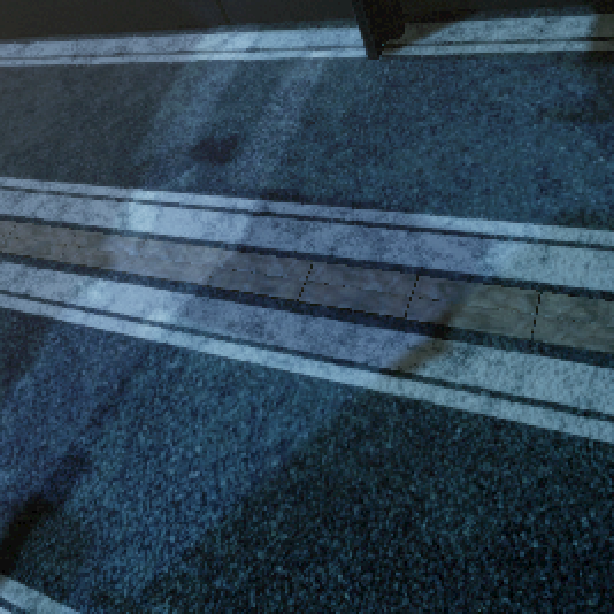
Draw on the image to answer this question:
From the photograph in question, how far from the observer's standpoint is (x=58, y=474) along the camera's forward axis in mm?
8199

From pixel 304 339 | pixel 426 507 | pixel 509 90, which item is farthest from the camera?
pixel 509 90

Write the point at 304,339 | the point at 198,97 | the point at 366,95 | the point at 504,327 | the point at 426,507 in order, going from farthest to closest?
the point at 198,97, the point at 366,95, the point at 304,339, the point at 504,327, the point at 426,507

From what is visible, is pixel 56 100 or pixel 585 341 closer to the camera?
pixel 585 341

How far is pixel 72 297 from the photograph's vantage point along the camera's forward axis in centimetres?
960

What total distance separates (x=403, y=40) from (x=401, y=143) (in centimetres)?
212

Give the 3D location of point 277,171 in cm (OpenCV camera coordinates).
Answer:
(-43, -187, 974)

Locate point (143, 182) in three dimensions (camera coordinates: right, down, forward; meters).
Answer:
(-2.41, -1.85, 10.44)

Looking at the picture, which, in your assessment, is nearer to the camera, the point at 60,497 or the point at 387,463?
the point at 387,463

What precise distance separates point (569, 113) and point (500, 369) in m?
3.43

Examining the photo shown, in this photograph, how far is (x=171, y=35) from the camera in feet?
40.8

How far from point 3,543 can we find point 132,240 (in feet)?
12.9

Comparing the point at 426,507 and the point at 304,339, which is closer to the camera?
the point at 426,507

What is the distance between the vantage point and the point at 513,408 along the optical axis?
716 cm

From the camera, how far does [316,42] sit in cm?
1103

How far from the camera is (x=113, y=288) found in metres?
9.49

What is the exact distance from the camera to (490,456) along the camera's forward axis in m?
6.99

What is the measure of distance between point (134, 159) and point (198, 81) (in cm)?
177

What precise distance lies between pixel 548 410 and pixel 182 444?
361 centimetres

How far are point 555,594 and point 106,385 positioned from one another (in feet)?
16.4

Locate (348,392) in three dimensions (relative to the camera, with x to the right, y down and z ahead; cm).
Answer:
(38, 79, 772)

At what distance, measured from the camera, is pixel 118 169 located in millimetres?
10800

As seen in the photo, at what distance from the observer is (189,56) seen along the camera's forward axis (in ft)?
39.0
